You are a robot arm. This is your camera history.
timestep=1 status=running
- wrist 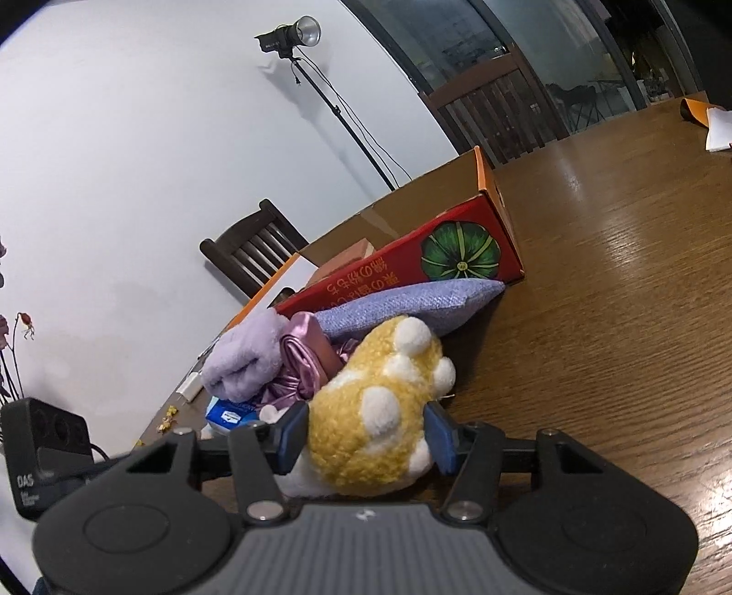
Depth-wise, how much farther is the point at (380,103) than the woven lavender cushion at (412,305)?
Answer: 53.2 in
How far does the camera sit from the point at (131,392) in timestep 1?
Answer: 25.8 in
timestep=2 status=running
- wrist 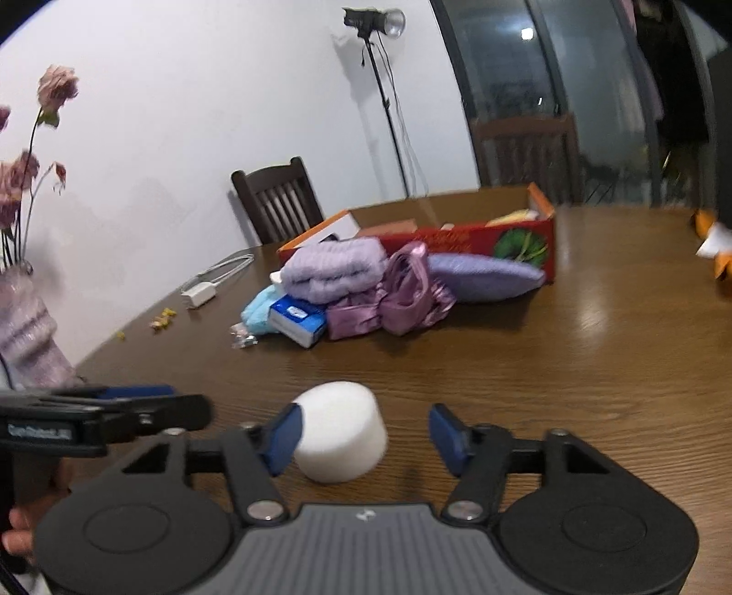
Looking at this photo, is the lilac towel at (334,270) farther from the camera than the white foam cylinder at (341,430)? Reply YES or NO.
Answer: YES
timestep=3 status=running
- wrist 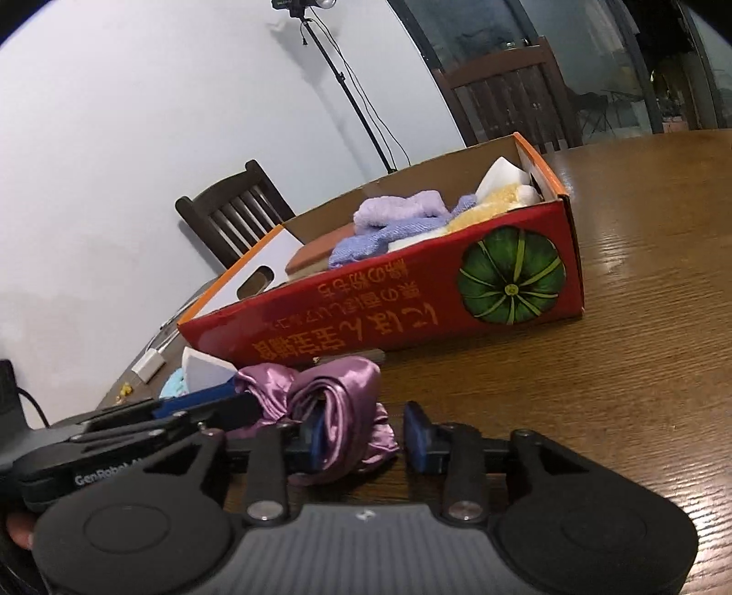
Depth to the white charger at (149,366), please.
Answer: 17.7 in
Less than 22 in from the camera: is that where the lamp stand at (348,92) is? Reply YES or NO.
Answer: NO
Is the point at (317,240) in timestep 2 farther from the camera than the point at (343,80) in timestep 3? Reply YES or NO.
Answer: NO
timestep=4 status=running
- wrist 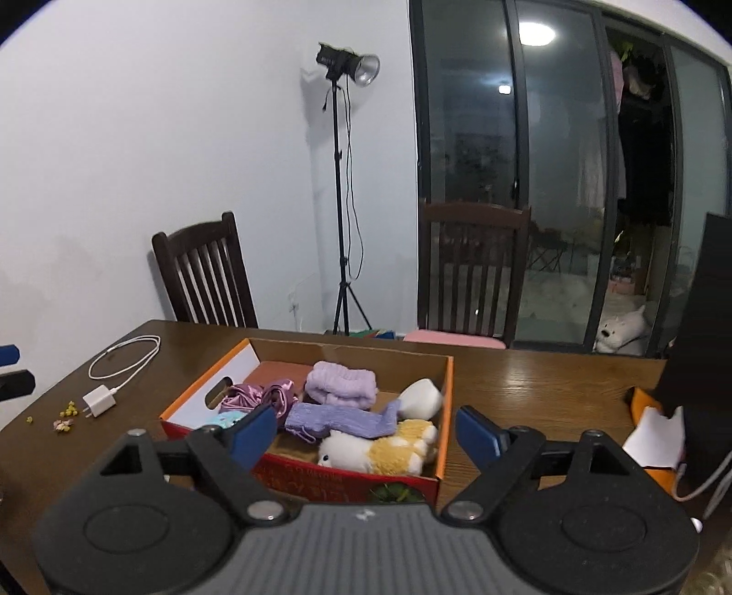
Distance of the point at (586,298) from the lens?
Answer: 72.4 in
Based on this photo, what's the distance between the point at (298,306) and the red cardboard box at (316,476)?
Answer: 62.0 in
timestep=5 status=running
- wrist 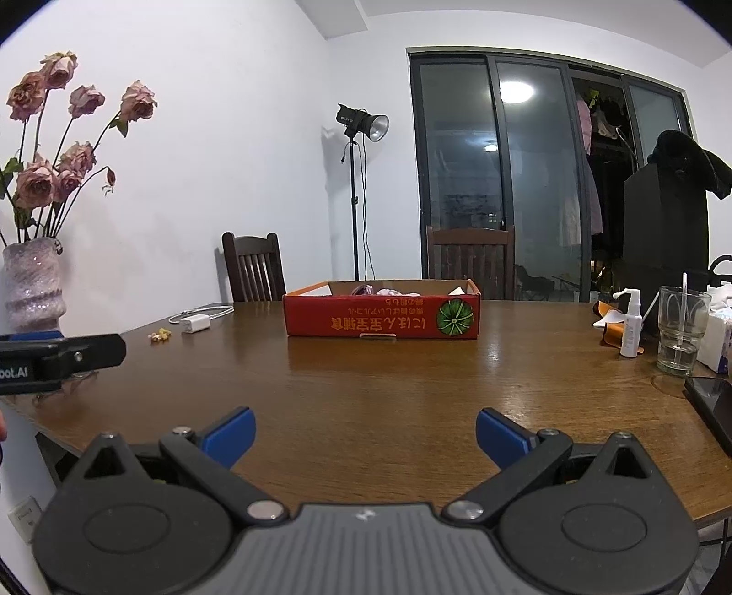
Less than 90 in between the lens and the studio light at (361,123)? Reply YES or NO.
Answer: YES
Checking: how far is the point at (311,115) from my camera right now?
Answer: 70.2 in
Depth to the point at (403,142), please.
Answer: 77.9 in
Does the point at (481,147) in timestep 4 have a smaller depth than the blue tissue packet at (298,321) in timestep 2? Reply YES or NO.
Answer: NO
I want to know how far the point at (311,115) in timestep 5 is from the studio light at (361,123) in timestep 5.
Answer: 13.1 in
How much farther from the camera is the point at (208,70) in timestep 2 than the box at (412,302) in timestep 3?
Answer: 22.4 in
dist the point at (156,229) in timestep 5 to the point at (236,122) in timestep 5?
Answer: 24.4 in
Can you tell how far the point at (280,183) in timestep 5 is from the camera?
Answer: 59.4 in
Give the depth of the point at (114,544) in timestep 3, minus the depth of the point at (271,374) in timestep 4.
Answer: -18.6 in
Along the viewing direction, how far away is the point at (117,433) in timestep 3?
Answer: 4.8 in
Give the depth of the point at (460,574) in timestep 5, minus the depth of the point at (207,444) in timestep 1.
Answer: -1.9 in
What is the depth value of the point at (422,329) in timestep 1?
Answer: 6.0 in
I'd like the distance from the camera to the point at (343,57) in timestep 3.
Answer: 52.6 in
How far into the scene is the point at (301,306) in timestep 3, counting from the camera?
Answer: 8.5 in
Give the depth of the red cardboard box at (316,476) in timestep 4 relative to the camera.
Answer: 11.8 in
